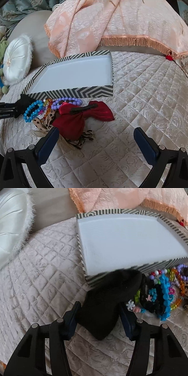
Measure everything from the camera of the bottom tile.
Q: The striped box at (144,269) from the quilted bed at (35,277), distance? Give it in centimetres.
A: 21.5 centimetres
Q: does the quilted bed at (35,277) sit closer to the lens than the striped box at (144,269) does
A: No
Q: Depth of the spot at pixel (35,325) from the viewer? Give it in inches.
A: 2.5 inches
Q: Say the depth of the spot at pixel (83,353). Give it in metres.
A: 0.096 metres
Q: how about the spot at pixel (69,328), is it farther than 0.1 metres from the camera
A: No
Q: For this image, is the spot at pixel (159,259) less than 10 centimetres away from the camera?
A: No
